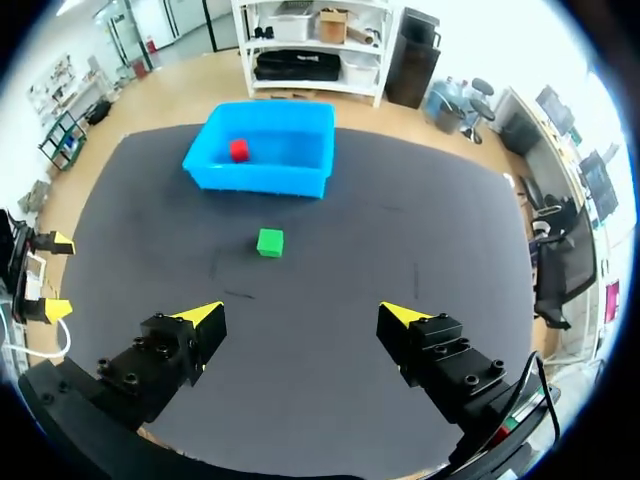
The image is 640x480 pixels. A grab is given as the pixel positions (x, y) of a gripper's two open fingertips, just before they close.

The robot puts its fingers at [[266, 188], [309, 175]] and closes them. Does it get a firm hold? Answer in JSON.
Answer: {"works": false, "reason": "slips"}

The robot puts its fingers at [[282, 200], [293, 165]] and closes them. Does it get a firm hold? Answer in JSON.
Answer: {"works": false, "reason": "off_balance"}

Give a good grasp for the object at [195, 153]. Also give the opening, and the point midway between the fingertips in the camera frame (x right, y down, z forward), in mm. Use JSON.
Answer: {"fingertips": [[315, 153], [339, 159]], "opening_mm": 39, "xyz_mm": [29, -121, 318]}

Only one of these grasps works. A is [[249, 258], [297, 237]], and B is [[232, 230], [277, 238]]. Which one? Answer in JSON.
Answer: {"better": "A", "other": "finger_hits_object"}

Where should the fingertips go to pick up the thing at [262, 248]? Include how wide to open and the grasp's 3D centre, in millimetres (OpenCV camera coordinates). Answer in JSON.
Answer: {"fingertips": [[254, 244], [290, 247]], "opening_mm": 52, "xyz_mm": [-51, 18, 296]}

